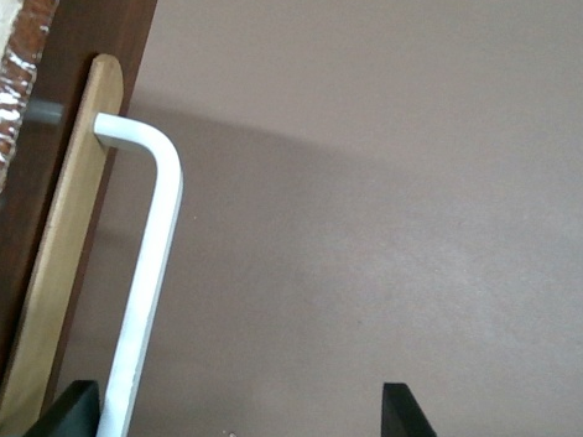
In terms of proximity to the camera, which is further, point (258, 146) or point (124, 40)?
point (258, 146)

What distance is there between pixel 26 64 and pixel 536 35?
36.0 cm

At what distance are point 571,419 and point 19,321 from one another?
32.9cm

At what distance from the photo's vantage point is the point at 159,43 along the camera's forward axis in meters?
0.329

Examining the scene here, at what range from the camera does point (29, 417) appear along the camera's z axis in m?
0.142

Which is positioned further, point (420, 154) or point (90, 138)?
point (420, 154)

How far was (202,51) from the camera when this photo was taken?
33.1 centimetres

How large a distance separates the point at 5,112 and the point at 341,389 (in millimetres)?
249

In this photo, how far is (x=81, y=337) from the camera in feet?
0.949

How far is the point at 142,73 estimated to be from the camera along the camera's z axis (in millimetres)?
324

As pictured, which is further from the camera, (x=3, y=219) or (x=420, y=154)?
(x=420, y=154)

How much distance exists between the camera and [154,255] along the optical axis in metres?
0.140

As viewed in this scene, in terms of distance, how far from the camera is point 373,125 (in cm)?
33.5

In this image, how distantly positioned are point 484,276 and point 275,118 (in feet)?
0.576

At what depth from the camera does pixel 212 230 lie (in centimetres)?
31.0

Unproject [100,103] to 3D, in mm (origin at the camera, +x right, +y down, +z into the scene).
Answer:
(-62, -37, 153)

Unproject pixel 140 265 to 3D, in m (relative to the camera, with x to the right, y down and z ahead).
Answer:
(-0.044, 0.014, 0.139)

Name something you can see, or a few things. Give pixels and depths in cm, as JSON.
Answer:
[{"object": "white handle", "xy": [145, 284], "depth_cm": 13.8}]
